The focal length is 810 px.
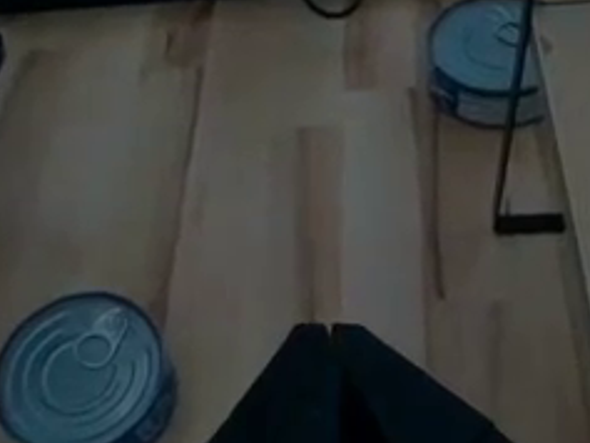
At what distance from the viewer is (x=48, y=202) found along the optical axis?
48.7 cm

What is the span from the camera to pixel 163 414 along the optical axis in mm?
387

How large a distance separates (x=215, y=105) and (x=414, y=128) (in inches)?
5.06

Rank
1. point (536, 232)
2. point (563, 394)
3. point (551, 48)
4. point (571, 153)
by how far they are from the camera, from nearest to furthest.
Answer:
point (571, 153), point (551, 48), point (563, 394), point (536, 232)

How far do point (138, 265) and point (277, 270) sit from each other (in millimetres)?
80

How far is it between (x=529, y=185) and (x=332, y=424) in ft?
1.340

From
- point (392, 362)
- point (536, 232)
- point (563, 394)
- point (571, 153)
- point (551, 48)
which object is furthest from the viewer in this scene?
point (536, 232)

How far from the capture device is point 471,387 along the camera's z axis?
39.4 centimetres

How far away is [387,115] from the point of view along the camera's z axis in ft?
1.647

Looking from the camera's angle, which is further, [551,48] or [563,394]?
[563,394]

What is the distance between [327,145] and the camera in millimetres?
493

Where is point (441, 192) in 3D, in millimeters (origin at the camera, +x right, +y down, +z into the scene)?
(82, -16, 465)

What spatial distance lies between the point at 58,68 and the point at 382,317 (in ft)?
0.980

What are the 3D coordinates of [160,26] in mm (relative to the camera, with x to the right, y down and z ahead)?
(-98, -141, 576)

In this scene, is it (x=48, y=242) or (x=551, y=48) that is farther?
(x=48, y=242)

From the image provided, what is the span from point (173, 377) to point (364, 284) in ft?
0.368

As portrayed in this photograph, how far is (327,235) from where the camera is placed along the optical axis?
0.454m

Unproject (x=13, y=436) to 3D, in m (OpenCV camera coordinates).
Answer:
(-0.132, 0.101, 0.368)

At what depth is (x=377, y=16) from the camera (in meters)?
0.558

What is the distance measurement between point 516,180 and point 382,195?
76 mm

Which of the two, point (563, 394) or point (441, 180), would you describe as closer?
point (563, 394)

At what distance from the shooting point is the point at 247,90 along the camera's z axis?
527mm

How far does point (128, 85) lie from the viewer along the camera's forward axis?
54.2cm
